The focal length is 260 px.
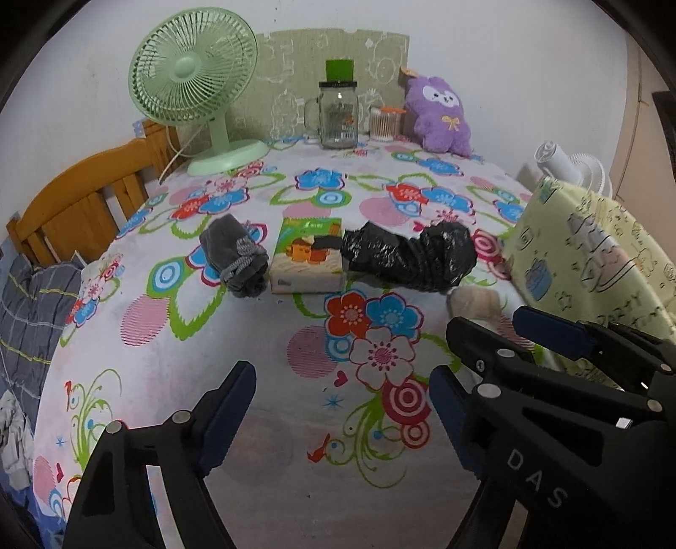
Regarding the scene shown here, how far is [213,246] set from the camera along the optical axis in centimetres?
16.6

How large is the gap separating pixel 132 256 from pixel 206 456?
29.3cm

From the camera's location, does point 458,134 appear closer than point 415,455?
No

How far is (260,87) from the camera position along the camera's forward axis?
42.2 cm

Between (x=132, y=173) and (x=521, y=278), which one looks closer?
(x=521, y=278)

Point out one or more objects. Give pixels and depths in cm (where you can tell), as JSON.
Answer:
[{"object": "green fan", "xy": [194, 80]}, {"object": "purple plush toy", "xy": [444, 114], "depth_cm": 41.5}]

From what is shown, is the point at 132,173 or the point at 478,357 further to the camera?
the point at 132,173

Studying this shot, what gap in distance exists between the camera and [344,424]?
5.17 inches

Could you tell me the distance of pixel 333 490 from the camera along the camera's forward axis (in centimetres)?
10.6

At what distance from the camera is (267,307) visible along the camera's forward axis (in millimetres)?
188

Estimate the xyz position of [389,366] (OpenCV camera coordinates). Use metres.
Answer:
(0.030, 0.044, 0.155)

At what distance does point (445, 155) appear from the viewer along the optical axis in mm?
450

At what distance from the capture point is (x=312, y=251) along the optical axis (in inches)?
7.52

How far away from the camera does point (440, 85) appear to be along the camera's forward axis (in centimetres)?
42.3

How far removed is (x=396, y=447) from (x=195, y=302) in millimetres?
182

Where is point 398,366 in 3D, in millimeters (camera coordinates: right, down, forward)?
(36, 44, 154)

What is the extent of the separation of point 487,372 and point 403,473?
0.074 meters

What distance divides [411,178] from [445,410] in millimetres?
346
